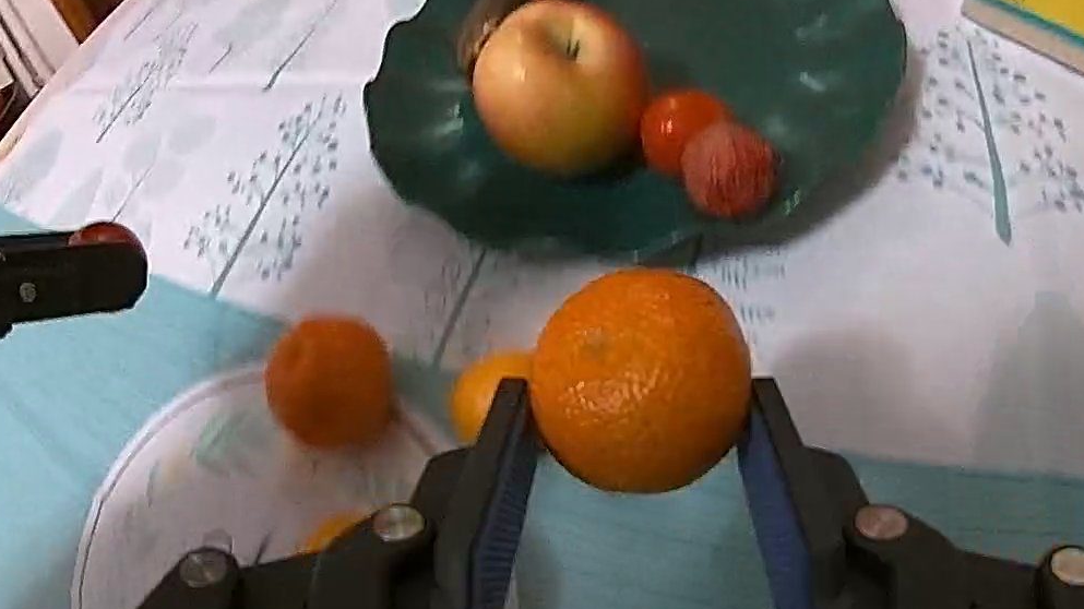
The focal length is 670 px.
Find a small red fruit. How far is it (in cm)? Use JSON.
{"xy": [727, 163], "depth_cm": 21.4}
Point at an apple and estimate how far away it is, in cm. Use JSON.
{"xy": [557, 79], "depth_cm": 22.4}
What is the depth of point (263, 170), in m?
0.306
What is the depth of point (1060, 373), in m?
0.186
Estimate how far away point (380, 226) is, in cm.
27.0
